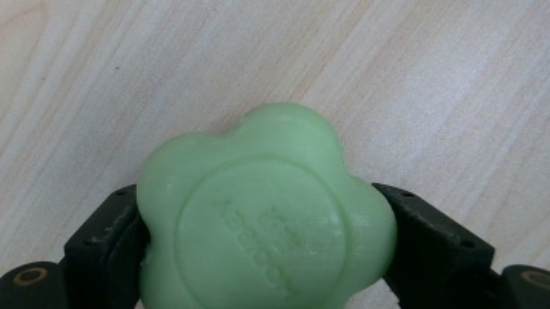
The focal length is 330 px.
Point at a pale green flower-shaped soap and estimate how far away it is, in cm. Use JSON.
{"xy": [272, 228], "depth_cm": 7.0}
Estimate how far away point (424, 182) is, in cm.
10.6
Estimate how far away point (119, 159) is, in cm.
11.0
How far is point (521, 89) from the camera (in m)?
0.104
